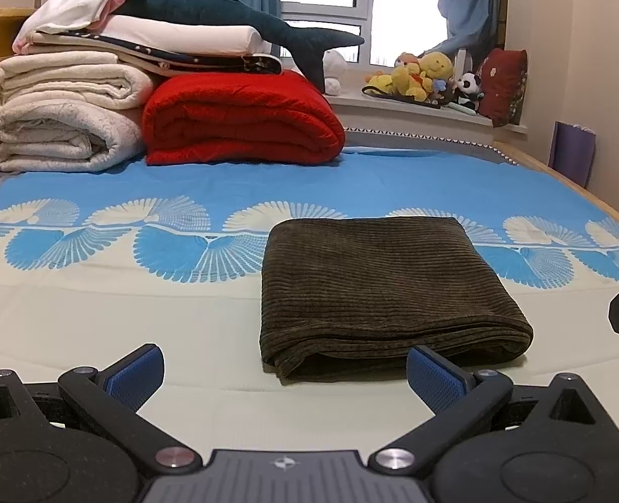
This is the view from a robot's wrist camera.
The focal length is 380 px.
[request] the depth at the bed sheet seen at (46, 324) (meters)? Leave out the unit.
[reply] 0.404
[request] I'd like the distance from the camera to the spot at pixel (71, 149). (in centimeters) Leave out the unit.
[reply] 92.6
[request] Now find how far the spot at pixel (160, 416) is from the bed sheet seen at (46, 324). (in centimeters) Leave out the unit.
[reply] 23.1
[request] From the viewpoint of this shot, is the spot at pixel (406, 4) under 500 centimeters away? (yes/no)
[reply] yes
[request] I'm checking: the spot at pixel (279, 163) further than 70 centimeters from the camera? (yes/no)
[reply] yes
